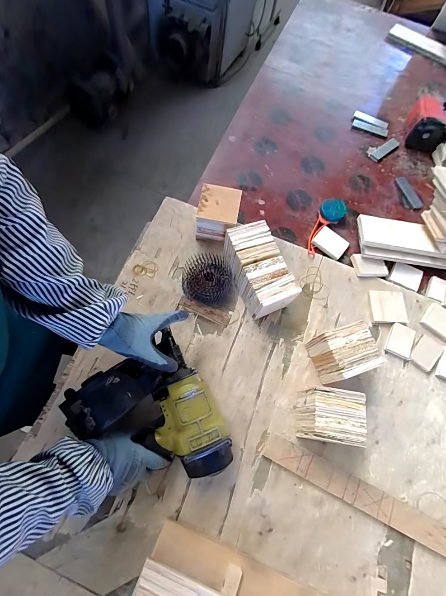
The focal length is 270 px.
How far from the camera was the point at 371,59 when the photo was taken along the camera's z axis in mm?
1061

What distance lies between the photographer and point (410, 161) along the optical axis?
2.887 ft

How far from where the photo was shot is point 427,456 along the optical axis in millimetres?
554

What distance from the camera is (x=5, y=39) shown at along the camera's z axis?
1.392 metres

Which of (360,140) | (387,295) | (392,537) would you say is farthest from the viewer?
(360,140)

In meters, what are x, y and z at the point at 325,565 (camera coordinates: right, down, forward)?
(0.179, 0.478, 0.455)

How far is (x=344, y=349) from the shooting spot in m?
0.524

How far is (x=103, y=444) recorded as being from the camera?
0.381 metres

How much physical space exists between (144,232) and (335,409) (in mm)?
593

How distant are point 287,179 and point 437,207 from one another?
1.160 feet

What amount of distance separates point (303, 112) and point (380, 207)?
0.397m

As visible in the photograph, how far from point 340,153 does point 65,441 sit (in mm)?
989

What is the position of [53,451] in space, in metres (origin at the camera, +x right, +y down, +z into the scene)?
(-0.232, 0.210, 0.332)

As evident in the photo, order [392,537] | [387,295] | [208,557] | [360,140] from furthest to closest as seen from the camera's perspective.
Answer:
1. [360,140]
2. [387,295]
3. [392,537]
4. [208,557]

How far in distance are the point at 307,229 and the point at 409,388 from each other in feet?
1.447

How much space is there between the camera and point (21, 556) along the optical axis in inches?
15.61

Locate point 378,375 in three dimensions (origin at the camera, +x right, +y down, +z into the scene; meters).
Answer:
(0.338, 0.176, 0.610)

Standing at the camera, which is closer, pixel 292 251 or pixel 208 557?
pixel 208 557

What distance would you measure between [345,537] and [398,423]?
24.4 cm

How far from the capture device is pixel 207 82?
6.962 ft

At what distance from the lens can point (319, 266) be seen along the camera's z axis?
27.70 inches

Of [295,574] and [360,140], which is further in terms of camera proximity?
[360,140]

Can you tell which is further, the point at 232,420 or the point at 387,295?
the point at 387,295
